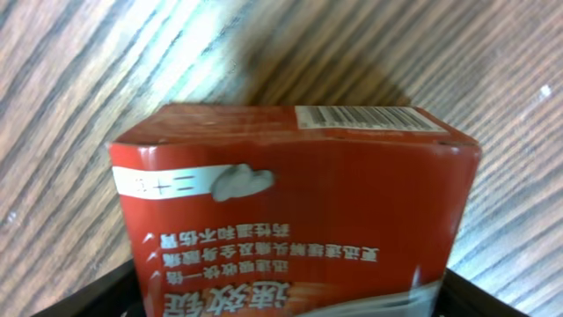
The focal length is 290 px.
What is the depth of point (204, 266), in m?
0.061
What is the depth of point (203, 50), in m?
0.075
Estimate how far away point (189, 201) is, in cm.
5.5
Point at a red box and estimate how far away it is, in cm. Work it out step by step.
Location: (294, 202)
Endpoints: (123, 210), (463, 210)
Size in the image = 463 - 123 = 340 px
Real size ≈ 6.7 cm
Depth = focal length × real size / size in the image = 290 × 6.7 / 340 = 5.7 cm
